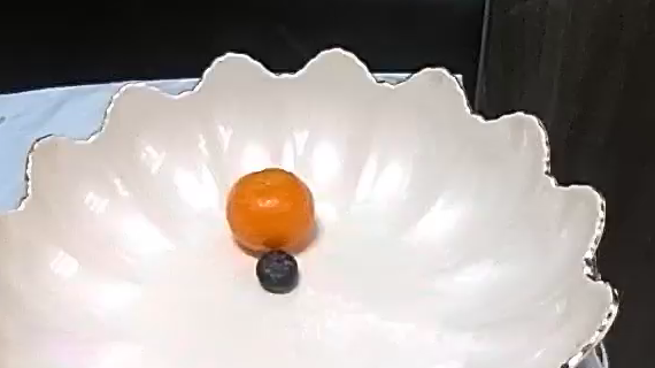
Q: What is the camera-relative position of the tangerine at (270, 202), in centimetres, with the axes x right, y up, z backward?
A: [-3.2, -0.5, -35.5]
